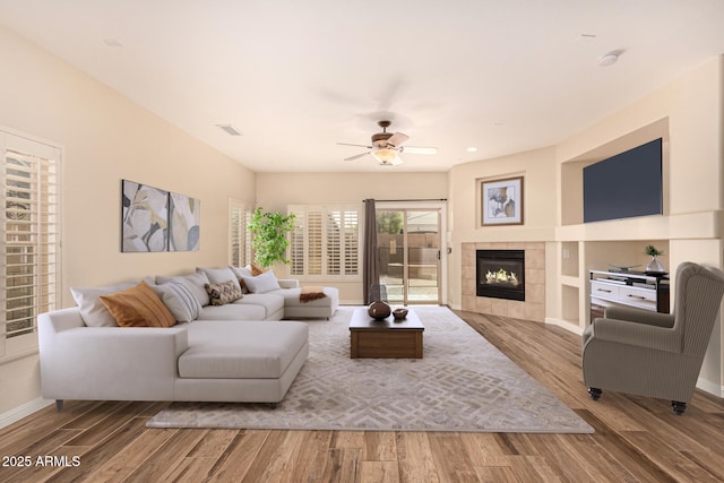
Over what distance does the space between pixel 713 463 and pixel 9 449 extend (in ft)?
14.1

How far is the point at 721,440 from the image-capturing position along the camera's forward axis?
96.9 inches

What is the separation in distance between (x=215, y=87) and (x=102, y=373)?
2729 millimetres

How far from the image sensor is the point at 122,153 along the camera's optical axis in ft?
13.0

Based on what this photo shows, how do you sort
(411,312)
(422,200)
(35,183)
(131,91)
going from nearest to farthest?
1. (35,183)
2. (131,91)
3. (411,312)
4. (422,200)

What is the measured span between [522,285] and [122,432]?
19.4ft

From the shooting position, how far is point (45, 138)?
3.05 metres

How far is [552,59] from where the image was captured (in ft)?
10.3

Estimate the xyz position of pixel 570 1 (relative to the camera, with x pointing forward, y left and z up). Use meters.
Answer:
(2.39, -1.33, 1.53)

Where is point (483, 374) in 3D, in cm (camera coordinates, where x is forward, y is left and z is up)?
(360, -117, -128)

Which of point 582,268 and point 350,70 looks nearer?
point 350,70

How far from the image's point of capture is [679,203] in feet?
11.9

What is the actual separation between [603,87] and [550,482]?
3.60m

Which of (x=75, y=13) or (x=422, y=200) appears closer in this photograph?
(x=75, y=13)

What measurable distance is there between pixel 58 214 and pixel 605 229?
588 cm

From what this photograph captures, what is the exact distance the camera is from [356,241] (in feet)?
26.5

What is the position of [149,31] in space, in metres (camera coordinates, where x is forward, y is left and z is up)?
(2.71, 1.53, 1.52)

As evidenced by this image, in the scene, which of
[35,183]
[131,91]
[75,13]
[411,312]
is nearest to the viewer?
[75,13]

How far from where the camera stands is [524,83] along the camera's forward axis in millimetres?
3613

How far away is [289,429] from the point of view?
2592 mm

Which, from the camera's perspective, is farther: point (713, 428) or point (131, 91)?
point (131, 91)

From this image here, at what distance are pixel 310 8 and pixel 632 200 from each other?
4.02 meters

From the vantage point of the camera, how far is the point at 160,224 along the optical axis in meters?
4.59
